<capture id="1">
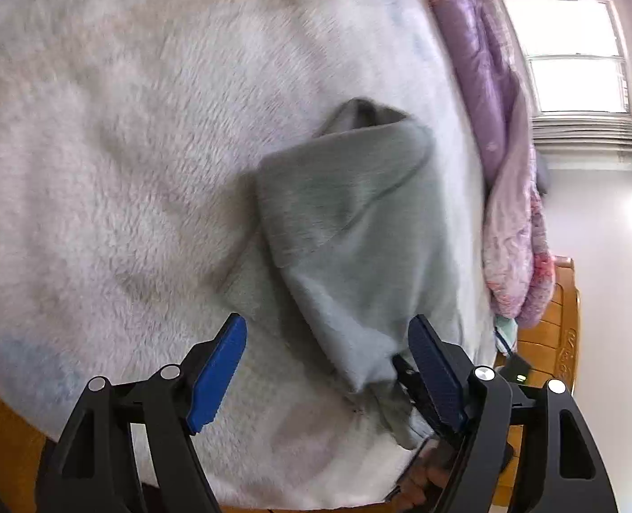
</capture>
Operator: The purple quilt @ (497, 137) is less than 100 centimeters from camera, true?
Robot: yes
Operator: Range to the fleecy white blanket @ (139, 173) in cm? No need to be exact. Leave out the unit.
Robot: 11
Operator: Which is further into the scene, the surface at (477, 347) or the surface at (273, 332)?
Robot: surface at (477, 347)
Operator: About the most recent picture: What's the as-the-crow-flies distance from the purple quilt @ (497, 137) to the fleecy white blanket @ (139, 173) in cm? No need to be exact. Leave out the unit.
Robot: 87
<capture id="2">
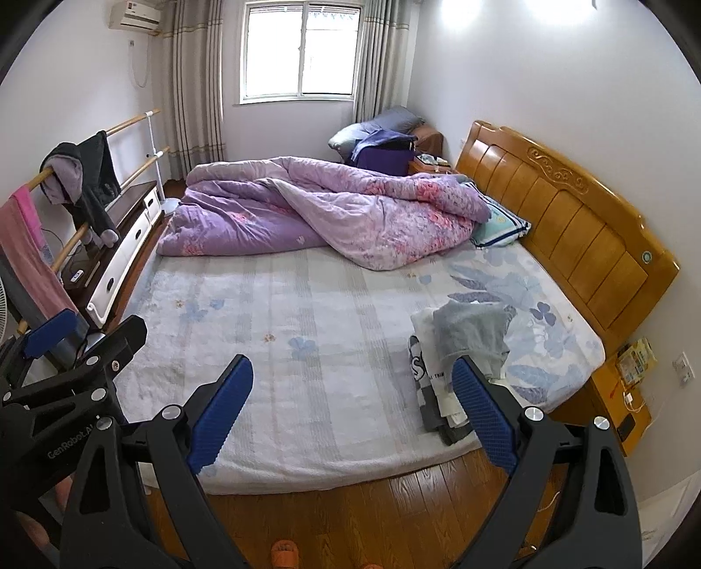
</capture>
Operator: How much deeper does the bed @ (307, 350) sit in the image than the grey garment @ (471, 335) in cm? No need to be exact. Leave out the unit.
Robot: 17
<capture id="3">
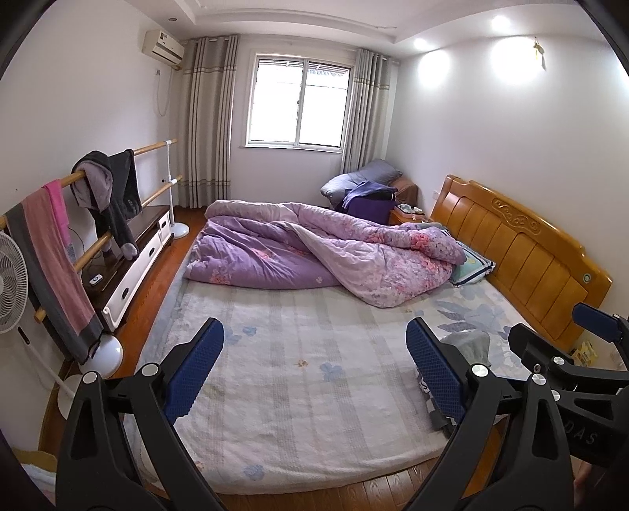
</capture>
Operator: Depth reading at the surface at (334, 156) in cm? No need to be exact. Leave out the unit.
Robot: 323
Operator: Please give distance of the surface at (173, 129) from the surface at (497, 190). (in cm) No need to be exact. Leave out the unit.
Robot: 374
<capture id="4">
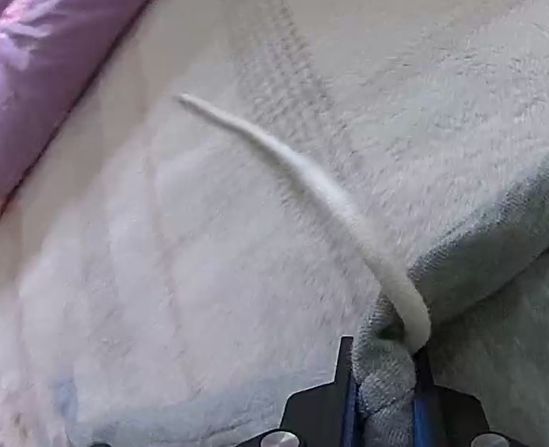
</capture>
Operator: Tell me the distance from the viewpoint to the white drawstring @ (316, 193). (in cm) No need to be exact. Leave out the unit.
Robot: 19
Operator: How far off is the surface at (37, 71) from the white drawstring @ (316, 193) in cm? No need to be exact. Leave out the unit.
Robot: 31
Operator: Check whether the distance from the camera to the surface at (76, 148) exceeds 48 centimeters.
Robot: no
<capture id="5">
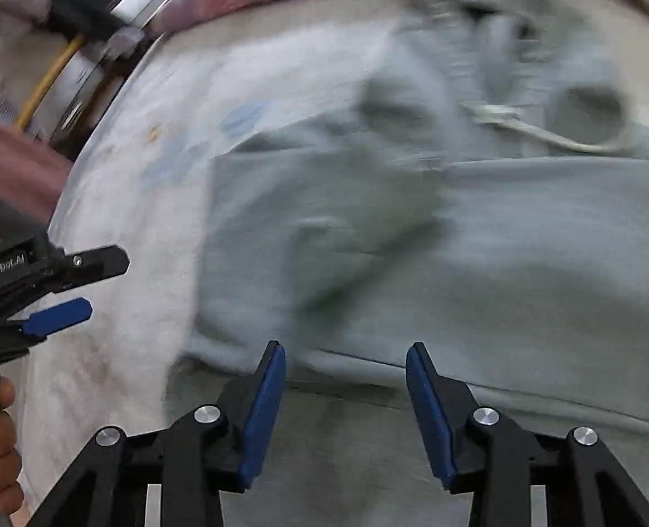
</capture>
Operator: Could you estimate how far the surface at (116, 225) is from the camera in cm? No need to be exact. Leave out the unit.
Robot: 35
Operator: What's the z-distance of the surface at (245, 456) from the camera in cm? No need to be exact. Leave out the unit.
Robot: 7
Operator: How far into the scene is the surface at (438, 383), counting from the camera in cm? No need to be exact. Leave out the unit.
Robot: 9
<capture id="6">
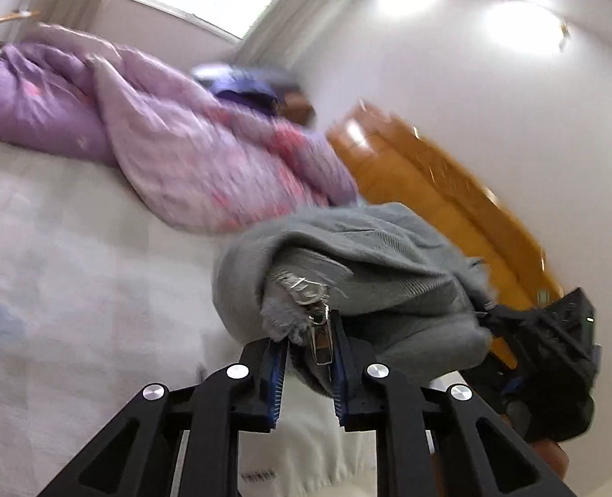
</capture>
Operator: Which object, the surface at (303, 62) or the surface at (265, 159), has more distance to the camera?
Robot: surface at (303, 62)
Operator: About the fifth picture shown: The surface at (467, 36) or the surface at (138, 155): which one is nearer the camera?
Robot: surface at (467, 36)
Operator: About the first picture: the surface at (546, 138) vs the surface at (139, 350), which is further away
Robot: surface at (546, 138)
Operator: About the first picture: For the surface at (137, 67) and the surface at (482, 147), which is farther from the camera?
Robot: surface at (482, 147)
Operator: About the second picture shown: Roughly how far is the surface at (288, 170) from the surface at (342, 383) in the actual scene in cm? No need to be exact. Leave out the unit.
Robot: 131
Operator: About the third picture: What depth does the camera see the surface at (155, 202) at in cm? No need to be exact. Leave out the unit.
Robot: 231
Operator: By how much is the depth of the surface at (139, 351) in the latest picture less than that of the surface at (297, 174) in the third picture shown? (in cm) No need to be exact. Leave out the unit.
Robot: 292
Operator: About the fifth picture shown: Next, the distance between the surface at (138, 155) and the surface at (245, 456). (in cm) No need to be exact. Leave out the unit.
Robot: 43
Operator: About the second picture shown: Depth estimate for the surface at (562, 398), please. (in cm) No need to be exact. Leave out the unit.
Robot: 74
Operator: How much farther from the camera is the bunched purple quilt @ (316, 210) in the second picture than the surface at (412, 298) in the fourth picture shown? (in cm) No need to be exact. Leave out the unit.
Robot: 105
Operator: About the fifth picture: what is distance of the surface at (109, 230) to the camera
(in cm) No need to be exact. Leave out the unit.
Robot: 36
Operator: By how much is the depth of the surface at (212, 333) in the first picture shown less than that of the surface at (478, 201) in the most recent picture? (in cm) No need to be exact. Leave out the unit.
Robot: 92
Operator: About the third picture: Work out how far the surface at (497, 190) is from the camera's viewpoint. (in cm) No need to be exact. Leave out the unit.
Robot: 148
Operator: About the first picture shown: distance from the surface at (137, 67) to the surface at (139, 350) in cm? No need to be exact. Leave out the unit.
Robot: 14
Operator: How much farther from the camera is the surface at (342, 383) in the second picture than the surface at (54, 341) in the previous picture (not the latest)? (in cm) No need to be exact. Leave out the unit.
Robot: 39
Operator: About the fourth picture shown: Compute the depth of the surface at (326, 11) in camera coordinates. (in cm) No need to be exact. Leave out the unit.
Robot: 21
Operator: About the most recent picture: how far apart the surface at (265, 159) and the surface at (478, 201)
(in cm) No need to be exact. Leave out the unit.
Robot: 95
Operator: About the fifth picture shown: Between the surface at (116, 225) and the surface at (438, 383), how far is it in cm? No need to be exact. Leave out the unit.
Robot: 39
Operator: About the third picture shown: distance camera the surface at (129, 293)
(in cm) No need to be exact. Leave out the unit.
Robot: 143
